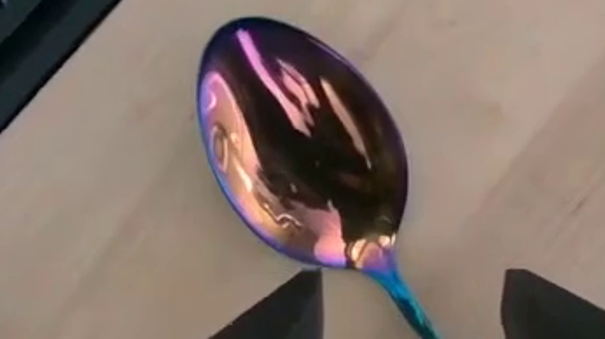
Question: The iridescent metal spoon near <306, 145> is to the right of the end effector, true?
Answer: No

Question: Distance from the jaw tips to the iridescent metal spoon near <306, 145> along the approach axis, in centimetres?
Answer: 2.5

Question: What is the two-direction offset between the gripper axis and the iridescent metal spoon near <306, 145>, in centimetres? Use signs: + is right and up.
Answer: -2.4, 2.2

